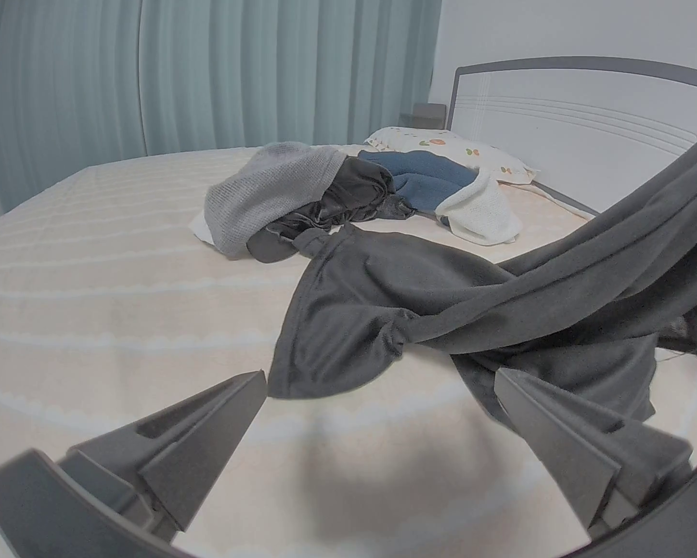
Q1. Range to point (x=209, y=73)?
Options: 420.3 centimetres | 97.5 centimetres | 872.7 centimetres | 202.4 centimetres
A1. 97.5 centimetres

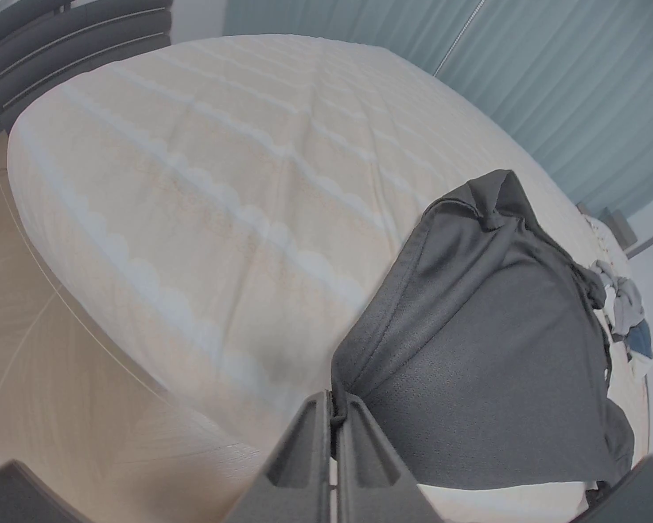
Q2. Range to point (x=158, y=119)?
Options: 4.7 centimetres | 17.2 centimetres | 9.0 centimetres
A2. 17.2 centimetres

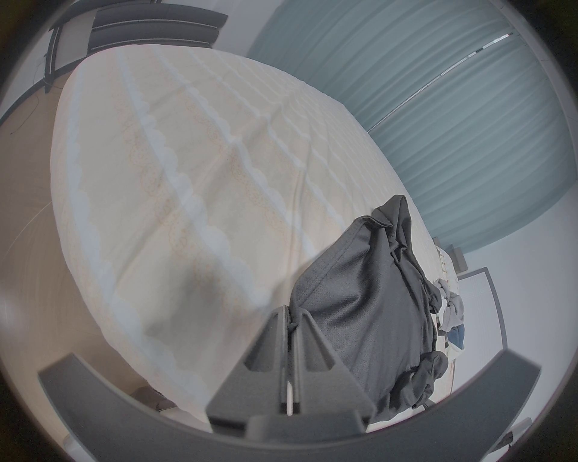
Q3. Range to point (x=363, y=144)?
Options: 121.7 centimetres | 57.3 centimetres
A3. 57.3 centimetres

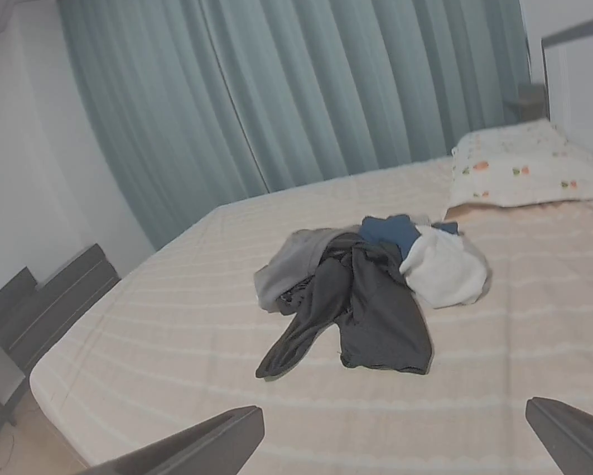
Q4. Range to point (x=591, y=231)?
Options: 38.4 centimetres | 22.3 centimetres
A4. 38.4 centimetres

